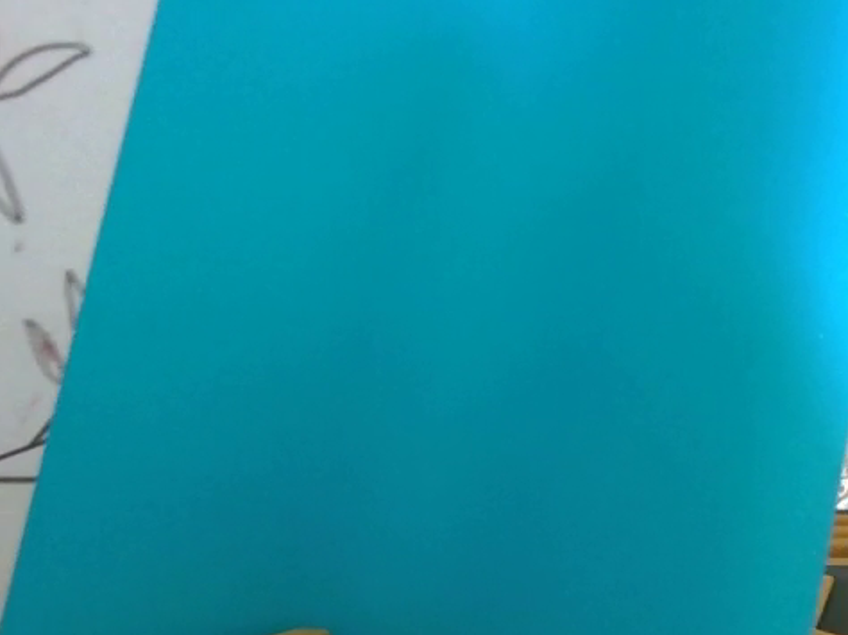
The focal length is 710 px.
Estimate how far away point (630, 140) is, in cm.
6.5
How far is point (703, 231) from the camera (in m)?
0.065
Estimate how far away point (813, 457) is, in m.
0.062
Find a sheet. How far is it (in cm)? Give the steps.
Pixel: (476, 362)
Opposite edges: (87, 295), (847, 439)
Size in pixels = sqrt((847 - 87)**2 + (439 - 295)**2) = 774 px
True size ~ 7.4 cm
Depth = focal length * true size / size in pixels = 710 * 7.4 / 774 = 6.8 cm
